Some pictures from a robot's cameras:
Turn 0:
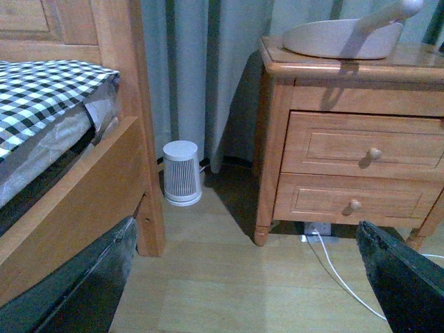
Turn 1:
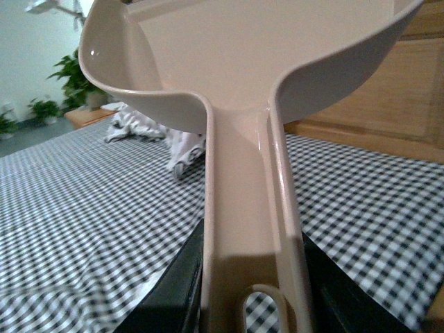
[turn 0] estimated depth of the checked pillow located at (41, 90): 0.329 m
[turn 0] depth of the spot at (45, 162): 0.320 m
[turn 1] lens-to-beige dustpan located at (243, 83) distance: 0.187 m
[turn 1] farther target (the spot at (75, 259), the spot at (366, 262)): the spot at (75, 259)
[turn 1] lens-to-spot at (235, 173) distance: 0.099 m
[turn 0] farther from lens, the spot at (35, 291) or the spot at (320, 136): the spot at (320, 136)
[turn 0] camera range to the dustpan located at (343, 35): 0.495 m
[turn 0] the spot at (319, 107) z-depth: 0.532 m
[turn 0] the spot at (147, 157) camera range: 0.569 m
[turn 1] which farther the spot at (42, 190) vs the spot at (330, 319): the spot at (42, 190)
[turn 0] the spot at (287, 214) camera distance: 0.680 m
